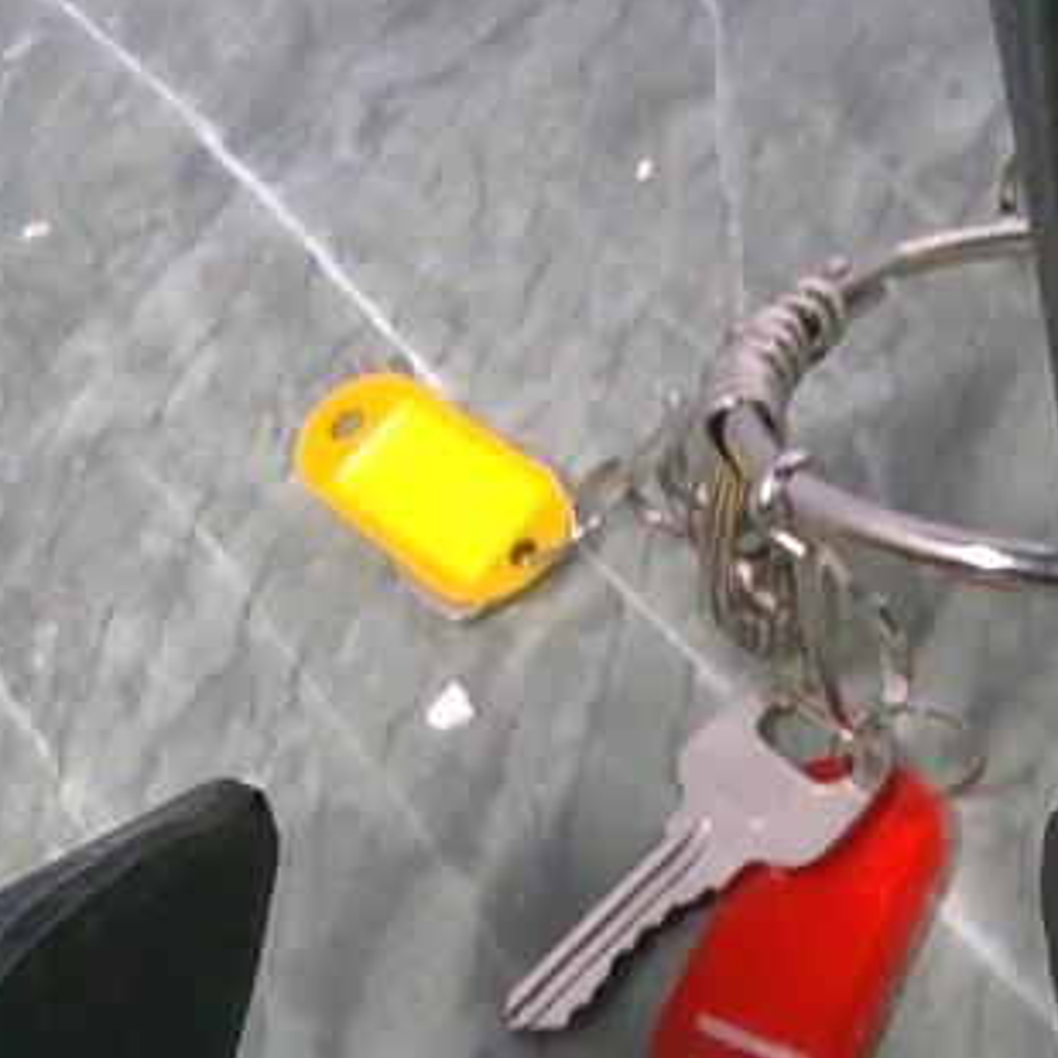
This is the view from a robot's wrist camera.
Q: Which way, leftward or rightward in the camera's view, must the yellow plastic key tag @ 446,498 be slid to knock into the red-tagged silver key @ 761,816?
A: Rightward.
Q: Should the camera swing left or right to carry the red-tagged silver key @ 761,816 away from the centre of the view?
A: Left.
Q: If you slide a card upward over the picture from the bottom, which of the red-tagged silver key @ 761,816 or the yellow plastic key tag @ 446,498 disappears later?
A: The yellow plastic key tag.
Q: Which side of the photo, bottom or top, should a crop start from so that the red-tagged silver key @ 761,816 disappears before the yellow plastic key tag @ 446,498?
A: Bottom.
